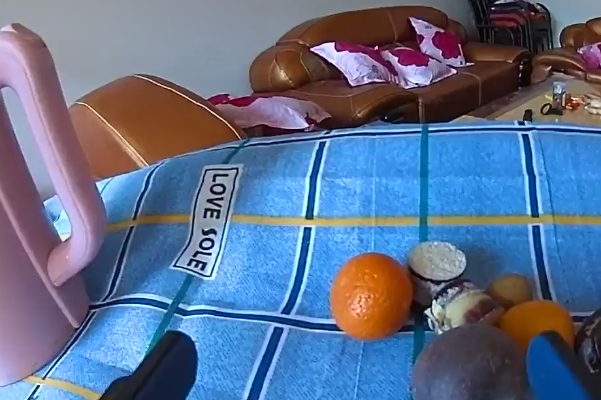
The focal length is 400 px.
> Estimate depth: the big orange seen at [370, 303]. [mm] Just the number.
192
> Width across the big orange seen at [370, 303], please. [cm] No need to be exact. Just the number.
4
